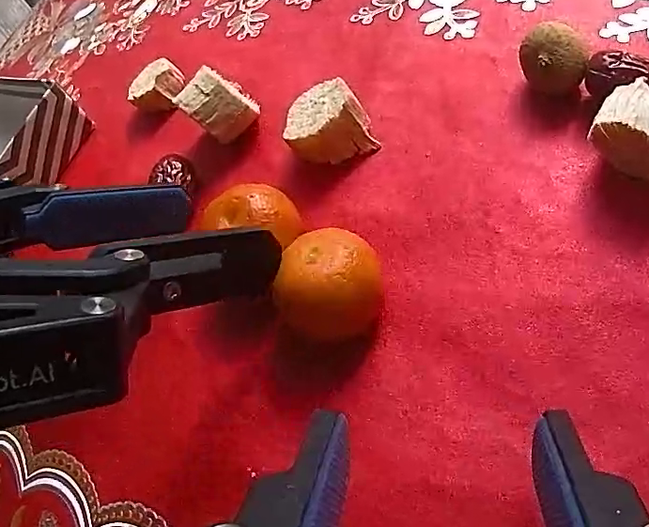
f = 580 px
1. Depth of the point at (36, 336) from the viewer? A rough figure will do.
4 inches
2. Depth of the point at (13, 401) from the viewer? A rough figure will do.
4 inches
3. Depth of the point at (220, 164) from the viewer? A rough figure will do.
9 inches
